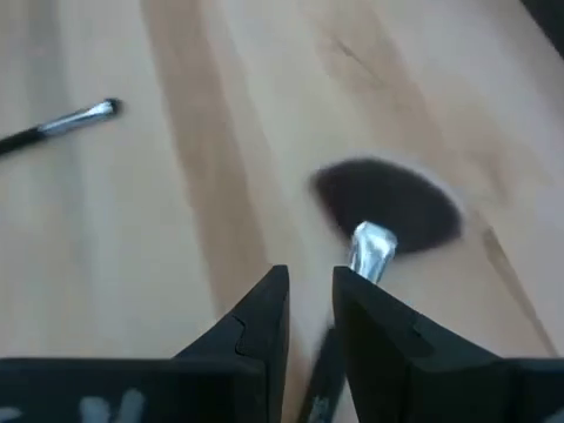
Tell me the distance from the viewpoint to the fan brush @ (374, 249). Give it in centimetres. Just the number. 16.7
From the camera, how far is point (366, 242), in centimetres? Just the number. 16.8
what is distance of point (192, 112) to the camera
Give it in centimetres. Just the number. 18.8
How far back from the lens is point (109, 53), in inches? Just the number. 7.8
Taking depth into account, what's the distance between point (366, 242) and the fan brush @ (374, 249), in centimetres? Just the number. 0.5
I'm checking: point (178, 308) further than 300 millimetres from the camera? Nope.
